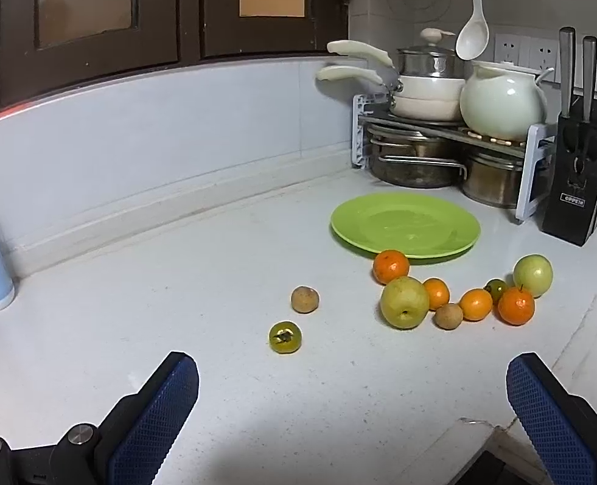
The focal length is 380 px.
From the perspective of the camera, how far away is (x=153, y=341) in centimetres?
36.2

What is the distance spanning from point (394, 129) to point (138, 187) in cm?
47.4

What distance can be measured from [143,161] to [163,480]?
19.32 inches

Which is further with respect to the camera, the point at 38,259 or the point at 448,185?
the point at 448,185

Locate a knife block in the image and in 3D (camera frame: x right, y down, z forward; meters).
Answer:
(576, 195), at (0.420, -0.074, 0.451)

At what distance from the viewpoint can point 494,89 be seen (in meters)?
0.49

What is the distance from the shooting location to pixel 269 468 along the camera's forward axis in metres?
0.23

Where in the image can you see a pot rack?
(448, 140)

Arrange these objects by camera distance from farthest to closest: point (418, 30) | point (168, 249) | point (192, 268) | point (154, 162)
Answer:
point (418, 30), point (154, 162), point (168, 249), point (192, 268)

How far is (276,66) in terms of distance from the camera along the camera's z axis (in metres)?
0.65

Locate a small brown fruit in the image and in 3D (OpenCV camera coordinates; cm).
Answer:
[305,300], at (0.7, 6.0, 38.3)

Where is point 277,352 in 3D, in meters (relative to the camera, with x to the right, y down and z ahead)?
(-0.021, 0.101, 0.336)

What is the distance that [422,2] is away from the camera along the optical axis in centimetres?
65.3

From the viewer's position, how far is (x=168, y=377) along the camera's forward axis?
0.09 metres

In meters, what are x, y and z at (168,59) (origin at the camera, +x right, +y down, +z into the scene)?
(-0.244, -0.325, 0.587)

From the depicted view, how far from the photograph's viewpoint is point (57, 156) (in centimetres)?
48.3

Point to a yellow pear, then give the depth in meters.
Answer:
(404,302), 0.337 meters

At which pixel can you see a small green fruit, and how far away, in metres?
[285, 336], 0.332 metres

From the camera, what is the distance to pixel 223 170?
671 mm

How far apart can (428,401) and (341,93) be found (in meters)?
0.66

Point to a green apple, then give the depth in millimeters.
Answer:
(534, 275), 354 millimeters

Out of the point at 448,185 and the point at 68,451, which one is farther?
the point at 448,185

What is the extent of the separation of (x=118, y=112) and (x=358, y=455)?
22.11 inches
